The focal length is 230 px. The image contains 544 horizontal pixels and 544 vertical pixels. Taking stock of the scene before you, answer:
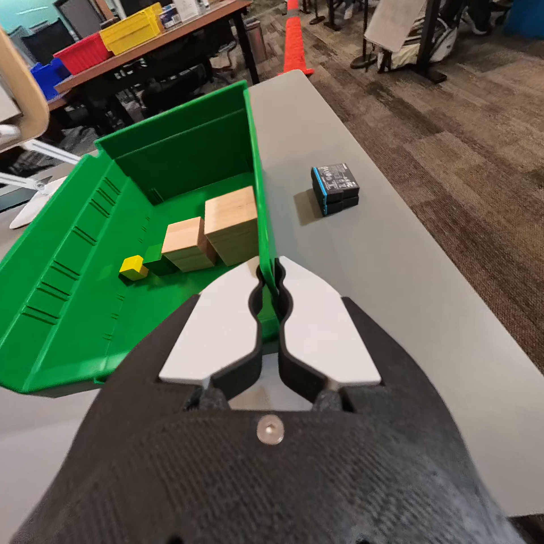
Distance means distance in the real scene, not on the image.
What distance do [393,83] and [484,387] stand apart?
8.093 feet

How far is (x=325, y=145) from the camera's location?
0.33m

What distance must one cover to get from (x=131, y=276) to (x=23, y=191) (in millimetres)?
643

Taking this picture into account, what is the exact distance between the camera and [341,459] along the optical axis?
46 mm

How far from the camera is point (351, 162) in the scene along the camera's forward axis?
29.0cm

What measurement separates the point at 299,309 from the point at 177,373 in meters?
0.05

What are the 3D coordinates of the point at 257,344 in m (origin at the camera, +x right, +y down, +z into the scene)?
(-0.005, 0.024, 0.075)

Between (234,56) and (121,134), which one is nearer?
(121,134)

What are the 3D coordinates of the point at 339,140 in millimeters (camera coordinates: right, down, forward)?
(96, -187, 326)

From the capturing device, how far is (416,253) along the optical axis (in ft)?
0.65

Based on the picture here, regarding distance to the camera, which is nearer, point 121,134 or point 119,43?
point 121,134

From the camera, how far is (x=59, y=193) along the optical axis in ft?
0.75

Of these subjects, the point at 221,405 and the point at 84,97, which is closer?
the point at 221,405

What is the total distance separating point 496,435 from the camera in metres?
0.12

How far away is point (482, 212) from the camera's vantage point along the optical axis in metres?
0.98

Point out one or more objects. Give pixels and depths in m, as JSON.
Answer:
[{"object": "grey table", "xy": [382, 265], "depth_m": 0.200}, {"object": "green plastic bin", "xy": [73, 265], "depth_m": 0.220}, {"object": "small yellow cube", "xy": [132, 266], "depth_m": 0.253}, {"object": "small green cube", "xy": [154, 255], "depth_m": 0.245}, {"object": "orange cone", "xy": [294, 38], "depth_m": 2.231}]

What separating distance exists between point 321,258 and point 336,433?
0.18 meters

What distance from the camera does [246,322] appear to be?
8.3 cm
